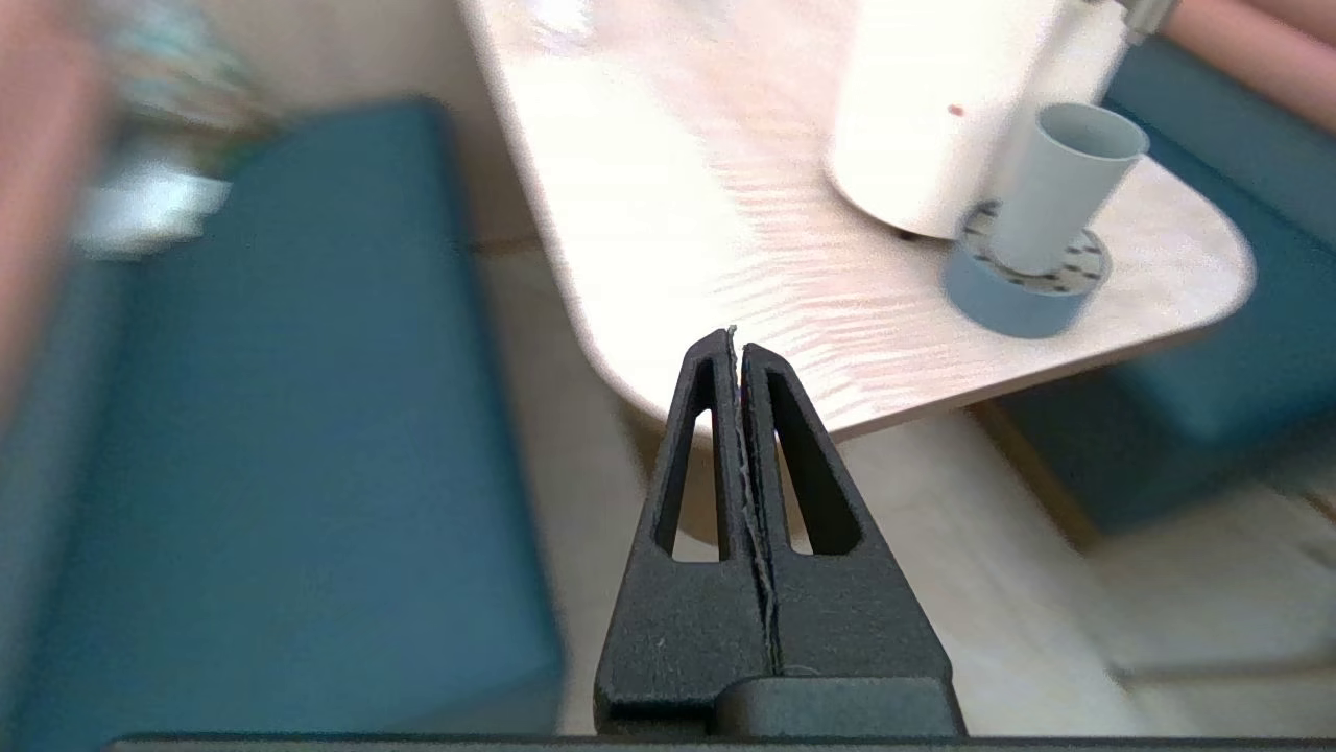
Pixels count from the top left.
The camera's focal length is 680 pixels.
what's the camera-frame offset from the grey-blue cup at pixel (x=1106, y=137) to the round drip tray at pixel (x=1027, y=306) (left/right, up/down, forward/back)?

left 2.1 centimetres, down 10.7 centimetres, forward 6.3 centimetres

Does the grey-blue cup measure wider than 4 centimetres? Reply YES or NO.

YES

